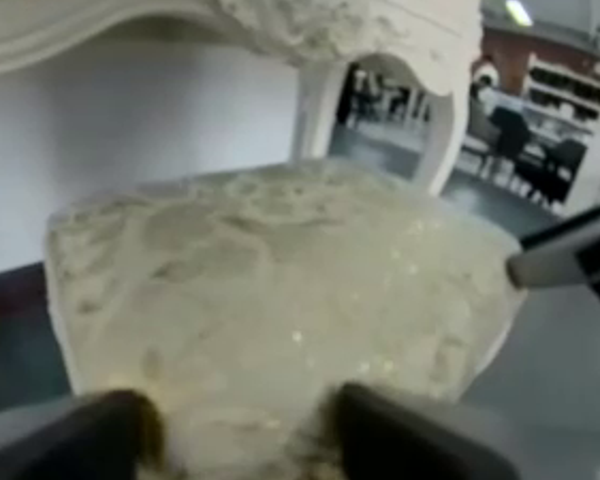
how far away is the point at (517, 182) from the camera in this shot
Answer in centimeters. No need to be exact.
It's roughly 293 centimeters from the lens.

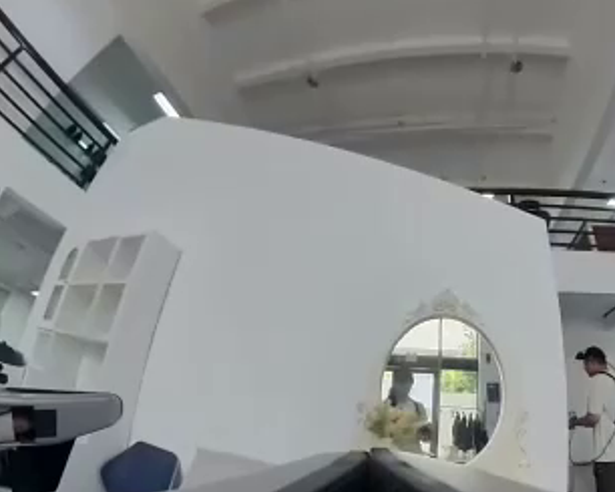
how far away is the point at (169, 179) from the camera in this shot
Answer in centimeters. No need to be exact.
It's roughly 237 centimeters from the lens.

